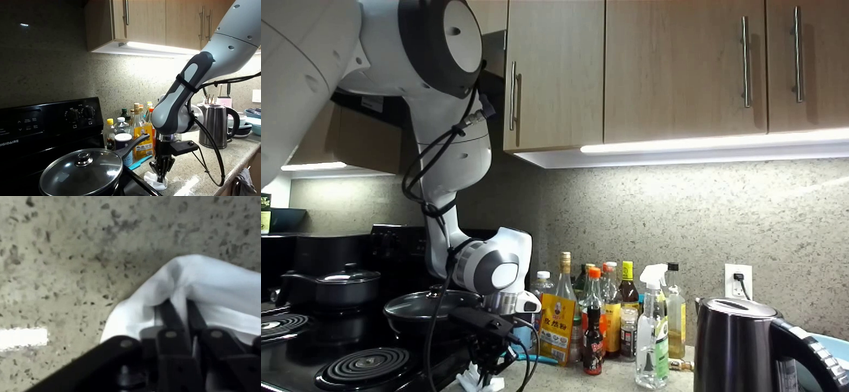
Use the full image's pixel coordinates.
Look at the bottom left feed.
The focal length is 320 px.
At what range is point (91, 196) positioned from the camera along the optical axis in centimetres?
14.5

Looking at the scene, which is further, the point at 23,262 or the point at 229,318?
the point at 229,318

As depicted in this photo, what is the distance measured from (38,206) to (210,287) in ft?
0.31

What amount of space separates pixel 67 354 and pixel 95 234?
66 mm

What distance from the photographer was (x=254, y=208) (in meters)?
0.17

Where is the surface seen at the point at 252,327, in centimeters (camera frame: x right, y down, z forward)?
(6.5, 1.8, 17.4)

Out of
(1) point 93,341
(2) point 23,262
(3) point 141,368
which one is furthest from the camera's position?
(1) point 93,341

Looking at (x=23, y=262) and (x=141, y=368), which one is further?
(x=23, y=262)

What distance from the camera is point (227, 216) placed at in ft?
0.54

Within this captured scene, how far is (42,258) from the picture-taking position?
0.15 meters

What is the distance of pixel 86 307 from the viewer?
0.538 ft

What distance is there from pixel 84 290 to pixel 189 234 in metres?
0.06

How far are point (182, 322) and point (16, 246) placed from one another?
87 millimetres

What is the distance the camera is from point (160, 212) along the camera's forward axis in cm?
15.5

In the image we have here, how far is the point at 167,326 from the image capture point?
141 millimetres

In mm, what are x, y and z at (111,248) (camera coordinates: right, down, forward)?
(-9, -22, 156)

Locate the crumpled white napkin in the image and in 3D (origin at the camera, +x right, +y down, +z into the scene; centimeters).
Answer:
(232, 282), at (5.3, -0.6, 16.9)

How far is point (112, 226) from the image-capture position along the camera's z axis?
15.2cm
